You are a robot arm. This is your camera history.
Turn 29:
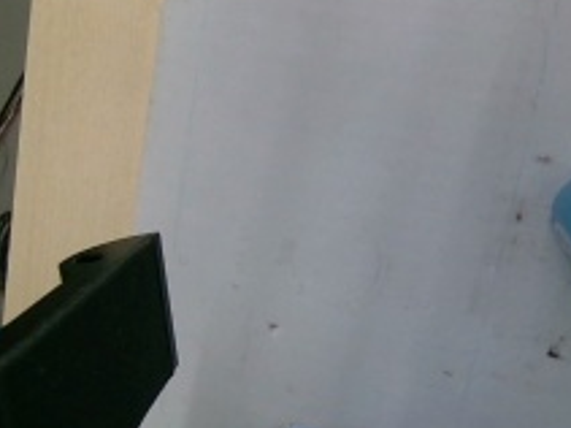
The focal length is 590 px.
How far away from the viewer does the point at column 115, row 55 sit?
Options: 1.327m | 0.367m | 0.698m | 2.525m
0.367m
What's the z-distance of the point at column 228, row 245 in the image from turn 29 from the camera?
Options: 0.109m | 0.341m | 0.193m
0.341m
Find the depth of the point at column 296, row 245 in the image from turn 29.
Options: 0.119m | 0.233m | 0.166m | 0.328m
0.328m
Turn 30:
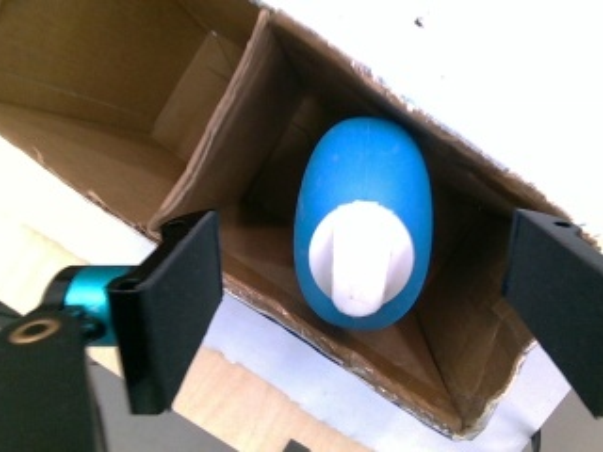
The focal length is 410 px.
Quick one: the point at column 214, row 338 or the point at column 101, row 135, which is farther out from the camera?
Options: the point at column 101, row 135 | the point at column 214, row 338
the point at column 214, row 338
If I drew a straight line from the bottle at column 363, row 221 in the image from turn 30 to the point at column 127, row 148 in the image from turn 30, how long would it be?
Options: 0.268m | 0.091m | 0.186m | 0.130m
0.186m
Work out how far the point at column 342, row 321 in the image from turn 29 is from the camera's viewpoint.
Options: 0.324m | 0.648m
0.324m
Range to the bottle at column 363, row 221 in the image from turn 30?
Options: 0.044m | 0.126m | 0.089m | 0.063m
0.126m
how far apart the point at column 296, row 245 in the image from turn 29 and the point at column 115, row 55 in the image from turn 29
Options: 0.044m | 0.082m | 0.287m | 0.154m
0.154m
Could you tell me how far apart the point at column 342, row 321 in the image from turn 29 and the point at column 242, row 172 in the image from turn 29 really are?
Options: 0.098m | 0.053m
0.098m
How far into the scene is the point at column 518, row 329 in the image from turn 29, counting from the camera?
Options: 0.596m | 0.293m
0.293m
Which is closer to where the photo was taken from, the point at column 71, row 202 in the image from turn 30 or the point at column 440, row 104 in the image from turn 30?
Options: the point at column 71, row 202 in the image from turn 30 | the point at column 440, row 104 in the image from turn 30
the point at column 440, row 104 in the image from turn 30
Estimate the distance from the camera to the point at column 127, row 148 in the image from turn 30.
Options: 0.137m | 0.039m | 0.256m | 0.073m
0.256m
